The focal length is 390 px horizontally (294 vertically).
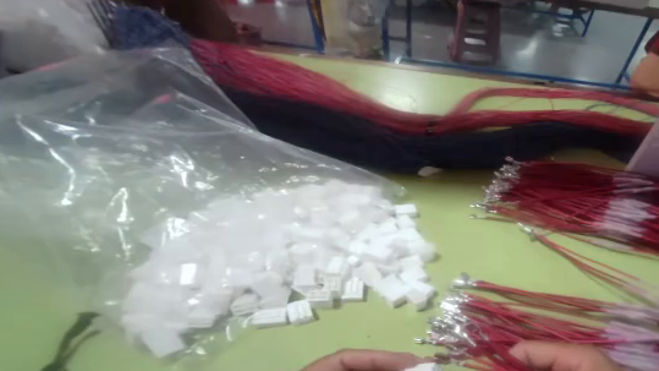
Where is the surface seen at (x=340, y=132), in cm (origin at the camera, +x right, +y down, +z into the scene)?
(2.1, -10.1, 64.9)

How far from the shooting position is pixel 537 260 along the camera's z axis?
0.40 metres

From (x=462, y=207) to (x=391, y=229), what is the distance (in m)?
0.11

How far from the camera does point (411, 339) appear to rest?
13.19 inches

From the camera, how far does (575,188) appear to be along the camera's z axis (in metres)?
0.45

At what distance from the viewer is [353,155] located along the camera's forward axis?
624mm

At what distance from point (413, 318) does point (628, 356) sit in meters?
0.20

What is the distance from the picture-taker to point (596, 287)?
0.34 metres

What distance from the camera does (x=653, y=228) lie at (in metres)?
0.37

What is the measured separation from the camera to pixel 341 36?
2.23 meters

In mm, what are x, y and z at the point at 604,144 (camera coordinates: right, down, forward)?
(430, -102, 554)

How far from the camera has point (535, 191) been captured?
0.47m

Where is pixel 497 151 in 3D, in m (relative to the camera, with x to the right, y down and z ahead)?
(0.244, -0.076, 0.568)

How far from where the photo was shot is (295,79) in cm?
86.8
